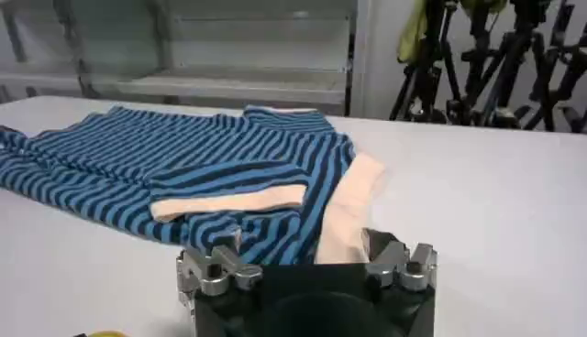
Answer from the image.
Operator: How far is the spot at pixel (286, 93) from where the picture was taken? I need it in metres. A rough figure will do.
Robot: 1.01
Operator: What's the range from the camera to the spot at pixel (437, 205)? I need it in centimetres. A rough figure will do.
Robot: 30
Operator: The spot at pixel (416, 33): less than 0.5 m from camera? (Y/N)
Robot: N
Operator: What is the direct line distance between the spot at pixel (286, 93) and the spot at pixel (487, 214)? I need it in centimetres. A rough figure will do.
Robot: 82
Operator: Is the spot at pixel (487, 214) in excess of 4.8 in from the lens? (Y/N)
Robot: Y
